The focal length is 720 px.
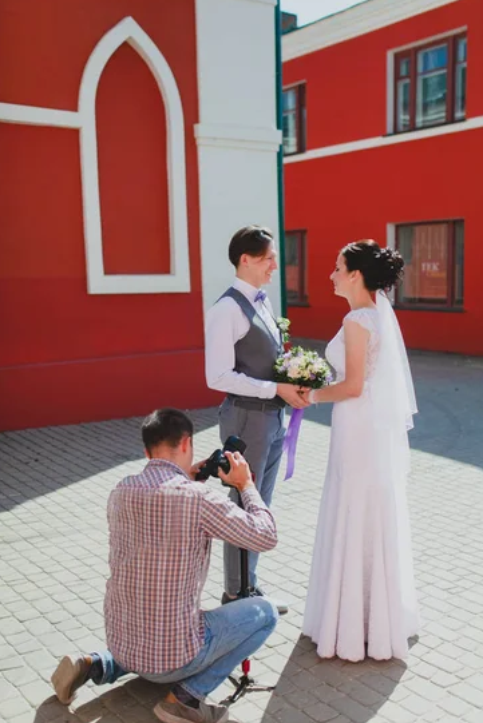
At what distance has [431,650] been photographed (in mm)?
3789

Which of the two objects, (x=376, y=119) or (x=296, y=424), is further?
(x=376, y=119)

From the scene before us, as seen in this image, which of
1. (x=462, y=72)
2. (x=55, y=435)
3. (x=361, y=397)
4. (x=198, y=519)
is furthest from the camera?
(x=462, y=72)

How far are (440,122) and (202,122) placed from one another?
7.36m

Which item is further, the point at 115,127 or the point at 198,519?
the point at 115,127

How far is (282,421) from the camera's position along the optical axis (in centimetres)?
409

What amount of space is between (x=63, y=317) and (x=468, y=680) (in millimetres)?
6733

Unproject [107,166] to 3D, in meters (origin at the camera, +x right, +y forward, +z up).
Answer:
(-1.71, 9.16, 2.49)

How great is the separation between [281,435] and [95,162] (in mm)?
5971

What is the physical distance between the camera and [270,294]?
10524 mm

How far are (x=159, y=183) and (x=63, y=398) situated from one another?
10.3 feet

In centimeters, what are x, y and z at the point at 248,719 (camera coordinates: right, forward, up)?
(3, 318, -159)

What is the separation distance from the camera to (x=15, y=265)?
854cm

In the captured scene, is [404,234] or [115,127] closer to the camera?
[115,127]

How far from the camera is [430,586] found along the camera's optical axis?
4595 millimetres

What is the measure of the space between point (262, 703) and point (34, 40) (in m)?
7.82

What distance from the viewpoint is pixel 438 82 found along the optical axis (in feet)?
49.9

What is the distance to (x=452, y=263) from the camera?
15.2 metres

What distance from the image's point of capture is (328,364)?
412cm

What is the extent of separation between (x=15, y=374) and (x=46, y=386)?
411 millimetres

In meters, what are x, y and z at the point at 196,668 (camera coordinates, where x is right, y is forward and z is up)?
(-0.19, 3.02, -1.29)

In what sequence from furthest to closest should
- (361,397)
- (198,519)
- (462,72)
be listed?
(462,72)
(361,397)
(198,519)

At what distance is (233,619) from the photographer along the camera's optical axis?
3.14m
